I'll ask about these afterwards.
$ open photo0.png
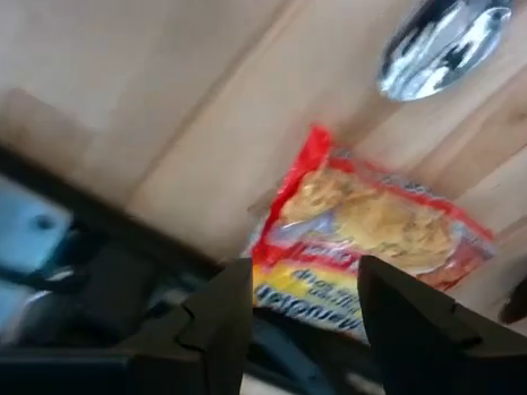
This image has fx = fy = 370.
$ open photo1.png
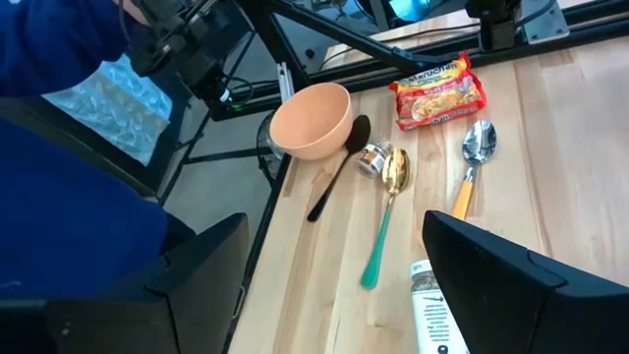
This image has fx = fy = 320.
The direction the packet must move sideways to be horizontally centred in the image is left.
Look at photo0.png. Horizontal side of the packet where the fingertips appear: left
